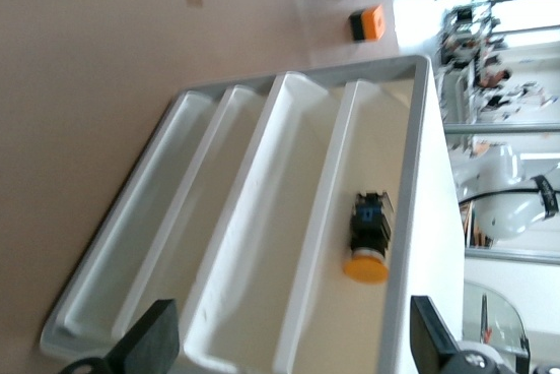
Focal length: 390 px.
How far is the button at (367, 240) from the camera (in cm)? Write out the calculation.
Actual size ≈ 7.7 cm
Edges: (364, 283), (371, 192)
Size in the image = √((371 - 364)² + (283 - 192)²) = 91 px
Distance = focal length · actual size / size in the image = 390 · 7.7 / 91 = 33.0 cm
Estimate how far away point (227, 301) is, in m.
0.288
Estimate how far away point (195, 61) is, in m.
0.484
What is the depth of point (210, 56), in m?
0.510
